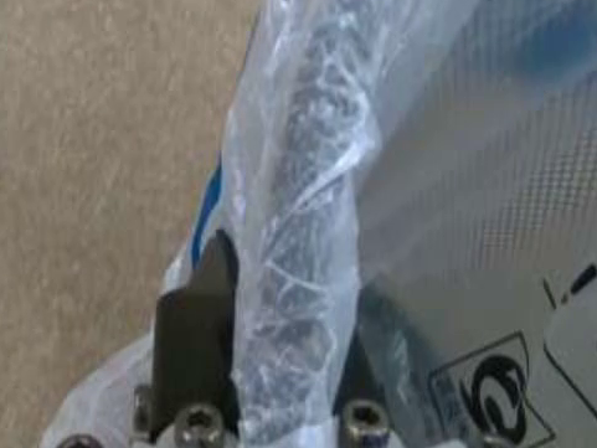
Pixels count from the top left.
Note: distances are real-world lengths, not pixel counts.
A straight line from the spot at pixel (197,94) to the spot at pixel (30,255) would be 5.5 inches long.
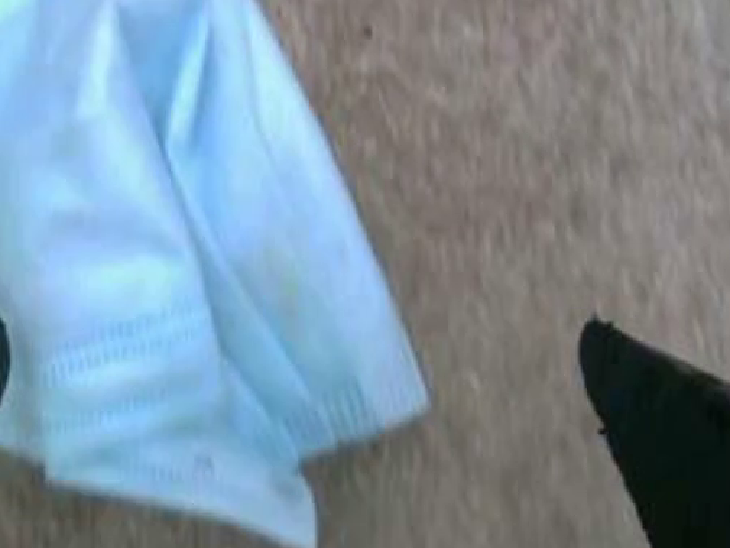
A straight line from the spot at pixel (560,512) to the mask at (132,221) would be 4.1 inches long.
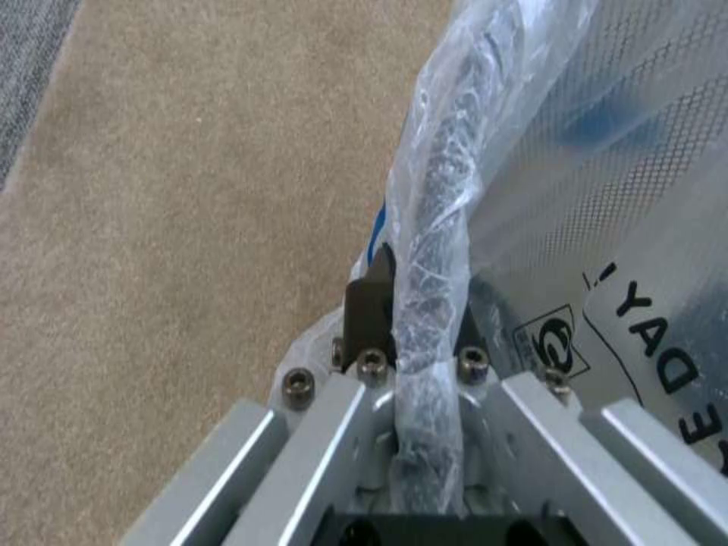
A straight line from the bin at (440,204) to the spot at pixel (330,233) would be 10.9 inches long.
